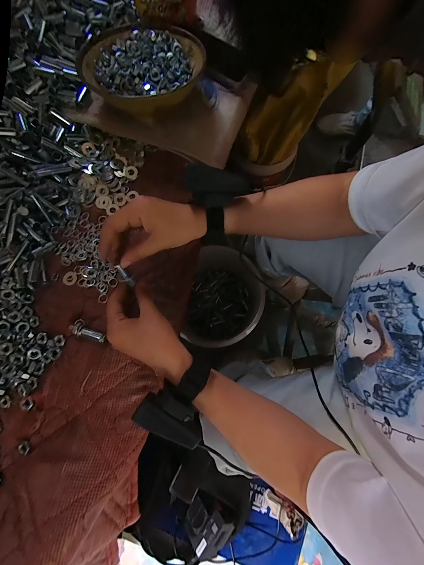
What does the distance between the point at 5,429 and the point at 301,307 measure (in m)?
0.79

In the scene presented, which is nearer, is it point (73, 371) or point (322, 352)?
point (73, 371)

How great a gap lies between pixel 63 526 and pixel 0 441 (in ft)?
0.45

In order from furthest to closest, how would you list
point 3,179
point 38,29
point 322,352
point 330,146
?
point 330,146 → point 322,352 → point 38,29 → point 3,179

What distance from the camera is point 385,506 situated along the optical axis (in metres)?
0.19

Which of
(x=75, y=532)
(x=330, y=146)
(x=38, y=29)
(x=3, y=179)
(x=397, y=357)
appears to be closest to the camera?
(x=397, y=357)

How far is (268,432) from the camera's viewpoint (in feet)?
0.87

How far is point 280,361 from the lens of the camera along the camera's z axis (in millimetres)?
691

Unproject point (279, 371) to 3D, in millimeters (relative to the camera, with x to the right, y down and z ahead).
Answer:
(186, 245, 662)

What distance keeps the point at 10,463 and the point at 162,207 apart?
0.38m

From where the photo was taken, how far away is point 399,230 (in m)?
0.24

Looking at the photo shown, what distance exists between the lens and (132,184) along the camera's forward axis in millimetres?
400

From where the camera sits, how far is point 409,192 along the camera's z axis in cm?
22.0

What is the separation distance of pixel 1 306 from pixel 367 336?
0.49m

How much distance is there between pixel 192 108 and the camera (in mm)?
406

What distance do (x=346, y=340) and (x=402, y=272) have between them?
0.12m

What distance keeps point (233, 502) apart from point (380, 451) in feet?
1.19

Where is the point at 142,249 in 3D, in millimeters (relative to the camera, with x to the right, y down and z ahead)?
(-78, -38, 269)

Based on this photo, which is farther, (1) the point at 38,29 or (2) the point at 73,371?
(1) the point at 38,29

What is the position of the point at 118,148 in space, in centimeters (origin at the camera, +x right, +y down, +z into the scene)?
(-16.2, -23.3, 41.5)

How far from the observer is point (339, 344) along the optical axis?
327mm

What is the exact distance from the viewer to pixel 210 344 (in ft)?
1.98

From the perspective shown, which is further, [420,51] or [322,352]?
[322,352]
